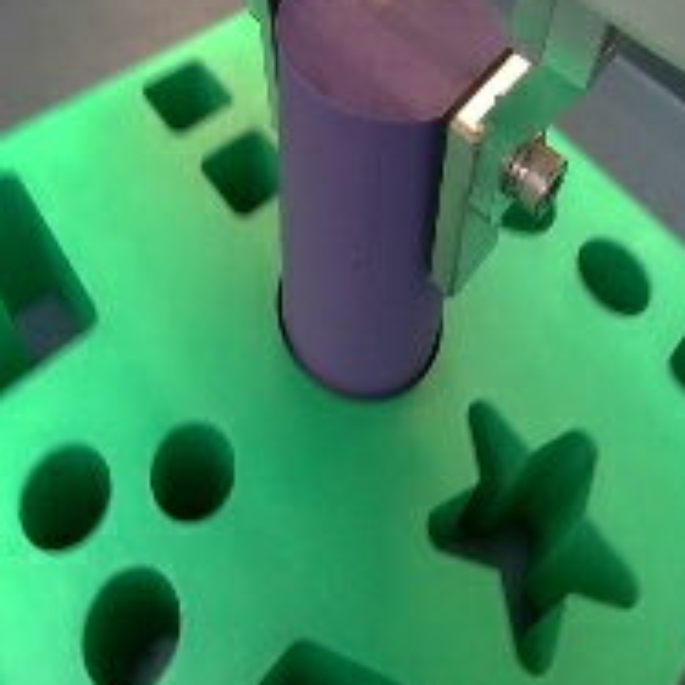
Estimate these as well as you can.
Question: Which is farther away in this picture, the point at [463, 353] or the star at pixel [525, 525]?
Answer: the star at pixel [525, 525]

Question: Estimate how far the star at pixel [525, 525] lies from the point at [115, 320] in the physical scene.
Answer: 0.148 meters

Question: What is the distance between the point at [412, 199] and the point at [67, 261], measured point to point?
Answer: 0.118 meters

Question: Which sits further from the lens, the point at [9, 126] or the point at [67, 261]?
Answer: the point at [9, 126]

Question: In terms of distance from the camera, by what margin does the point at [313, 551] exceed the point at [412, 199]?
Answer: 0.026 meters

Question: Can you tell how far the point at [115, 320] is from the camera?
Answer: 0.168 meters

